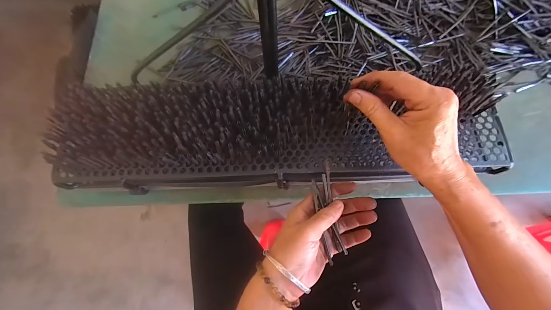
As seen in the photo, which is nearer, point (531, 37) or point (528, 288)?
point (528, 288)

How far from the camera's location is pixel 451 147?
0.209 meters

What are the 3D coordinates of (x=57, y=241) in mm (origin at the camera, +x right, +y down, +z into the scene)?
(-900, 358, 956)

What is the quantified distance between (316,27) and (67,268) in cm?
134.4

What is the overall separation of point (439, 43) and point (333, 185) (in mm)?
367

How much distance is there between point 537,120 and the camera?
401 millimetres

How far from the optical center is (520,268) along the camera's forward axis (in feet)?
0.664

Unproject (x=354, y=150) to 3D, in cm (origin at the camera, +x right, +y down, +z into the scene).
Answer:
(10.6, -0.6, 30.9)

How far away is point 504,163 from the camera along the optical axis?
0.293 metres

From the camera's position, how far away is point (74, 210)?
3.302 ft

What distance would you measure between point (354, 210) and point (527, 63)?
1.510 feet

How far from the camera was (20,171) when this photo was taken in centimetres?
98.2

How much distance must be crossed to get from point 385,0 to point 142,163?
0.530m

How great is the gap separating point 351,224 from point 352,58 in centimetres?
31.3

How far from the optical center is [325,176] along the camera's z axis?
0.951 feet

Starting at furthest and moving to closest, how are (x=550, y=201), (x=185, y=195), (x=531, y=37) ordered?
(x=550, y=201) → (x=531, y=37) → (x=185, y=195)

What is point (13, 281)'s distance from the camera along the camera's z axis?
88.2 centimetres

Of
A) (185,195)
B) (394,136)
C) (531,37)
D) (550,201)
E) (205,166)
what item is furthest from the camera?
(550,201)

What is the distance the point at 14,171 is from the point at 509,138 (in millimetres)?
1615

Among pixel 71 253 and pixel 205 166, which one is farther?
pixel 71 253

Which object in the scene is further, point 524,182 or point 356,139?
point 524,182

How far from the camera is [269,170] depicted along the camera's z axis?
29.9cm

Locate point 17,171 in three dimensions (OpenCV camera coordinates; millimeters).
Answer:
(-1090, 68, 978)
